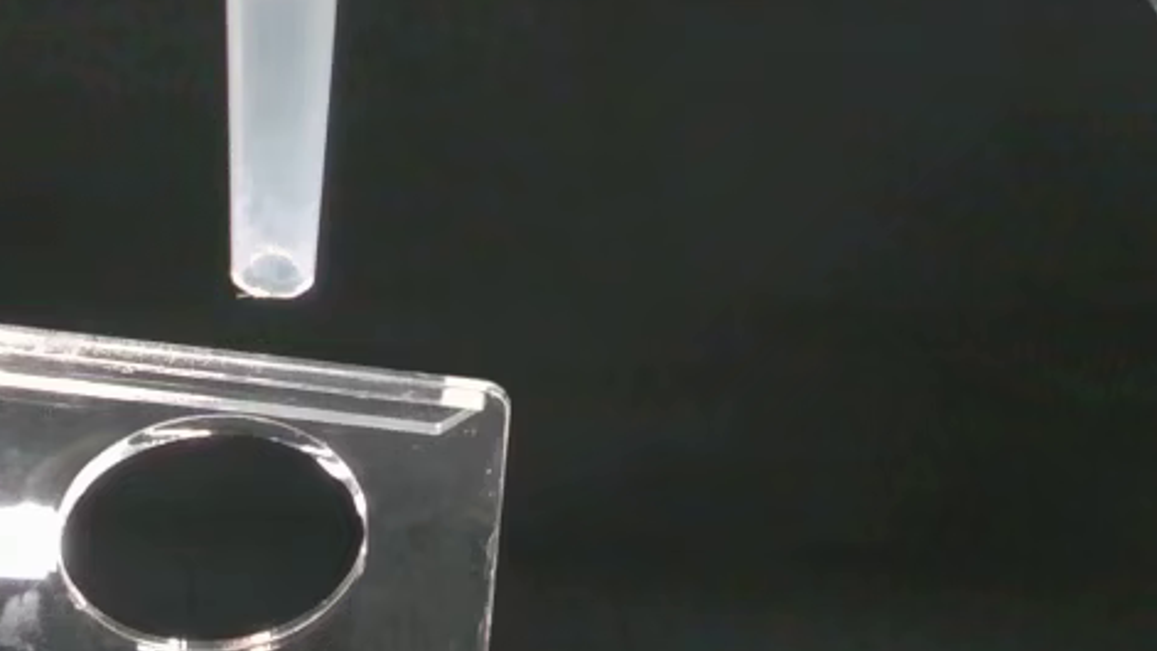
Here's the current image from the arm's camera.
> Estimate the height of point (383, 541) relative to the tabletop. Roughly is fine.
19 centimetres
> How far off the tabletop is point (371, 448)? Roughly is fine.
19 centimetres
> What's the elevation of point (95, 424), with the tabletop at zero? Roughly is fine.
18 centimetres
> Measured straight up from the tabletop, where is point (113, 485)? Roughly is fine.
18 centimetres
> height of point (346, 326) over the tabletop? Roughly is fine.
0 centimetres
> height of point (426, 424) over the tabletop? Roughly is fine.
19 centimetres
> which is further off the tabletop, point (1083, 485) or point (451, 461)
point (451, 461)
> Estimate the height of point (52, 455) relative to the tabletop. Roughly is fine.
18 centimetres
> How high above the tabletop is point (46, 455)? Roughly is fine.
18 centimetres
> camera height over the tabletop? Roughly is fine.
36 centimetres
